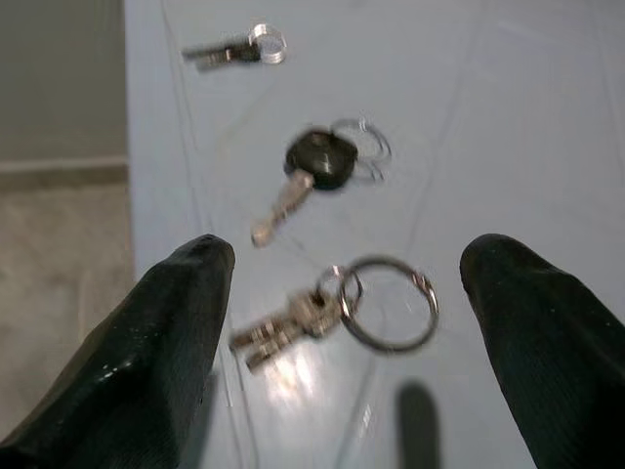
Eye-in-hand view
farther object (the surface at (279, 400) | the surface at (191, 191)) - the surface at (191, 191)
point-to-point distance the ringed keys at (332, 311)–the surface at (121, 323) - 4 inches
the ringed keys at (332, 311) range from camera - 6 inches
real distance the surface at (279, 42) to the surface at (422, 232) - 7 inches
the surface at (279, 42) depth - 11 inches
